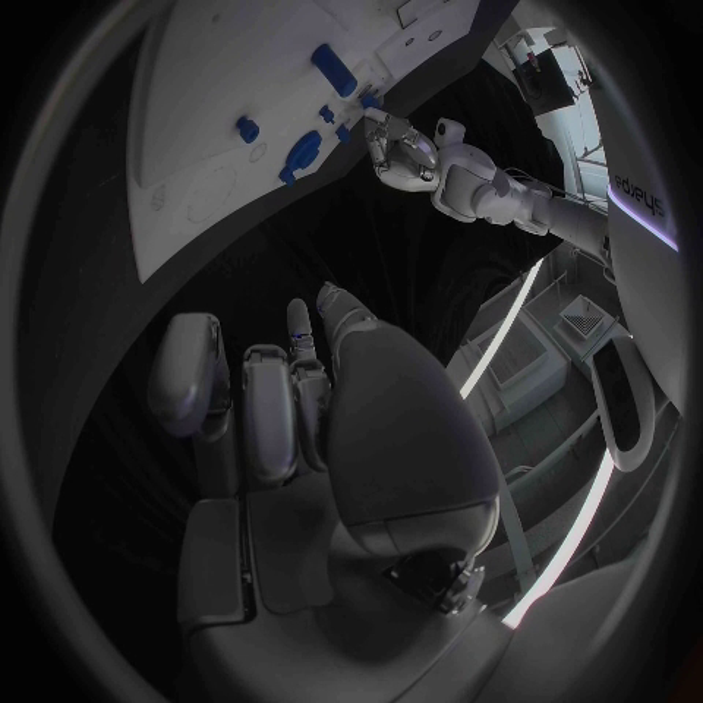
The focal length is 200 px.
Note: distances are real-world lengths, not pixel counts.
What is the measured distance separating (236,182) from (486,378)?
2506mm

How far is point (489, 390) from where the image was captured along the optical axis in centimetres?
186.5

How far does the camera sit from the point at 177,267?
0.638ft

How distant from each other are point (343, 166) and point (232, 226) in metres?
0.447

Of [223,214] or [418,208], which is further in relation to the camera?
[418,208]

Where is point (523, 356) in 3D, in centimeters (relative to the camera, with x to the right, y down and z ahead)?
(203.7, 4.9, 172.0)

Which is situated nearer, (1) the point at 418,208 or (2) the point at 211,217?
(2) the point at 211,217

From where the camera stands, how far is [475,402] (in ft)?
6.254

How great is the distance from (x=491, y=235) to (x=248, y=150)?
4.320ft

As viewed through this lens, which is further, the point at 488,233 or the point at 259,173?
the point at 488,233

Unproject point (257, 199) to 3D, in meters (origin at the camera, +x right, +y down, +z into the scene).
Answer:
(-0.148, -0.202, 0.270)

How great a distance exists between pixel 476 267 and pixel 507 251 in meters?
0.322

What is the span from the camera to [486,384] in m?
1.904

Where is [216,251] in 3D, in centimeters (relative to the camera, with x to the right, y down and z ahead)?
(-22.1, -13.6, 27.5)

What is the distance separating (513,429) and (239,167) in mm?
2560

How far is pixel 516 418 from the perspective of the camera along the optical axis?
1694 mm

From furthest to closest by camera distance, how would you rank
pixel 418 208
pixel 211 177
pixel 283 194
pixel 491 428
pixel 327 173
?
pixel 491 428 > pixel 418 208 > pixel 327 173 > pixel 283 194 > pixel 211 177

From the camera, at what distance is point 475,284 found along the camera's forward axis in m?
1.053

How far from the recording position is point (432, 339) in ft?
3.359

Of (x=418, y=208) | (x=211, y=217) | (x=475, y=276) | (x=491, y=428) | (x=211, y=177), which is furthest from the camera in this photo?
(x=491, y=428)

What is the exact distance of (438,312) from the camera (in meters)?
0.990

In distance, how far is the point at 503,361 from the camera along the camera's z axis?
1.846m

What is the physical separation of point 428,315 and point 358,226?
20.15 inches
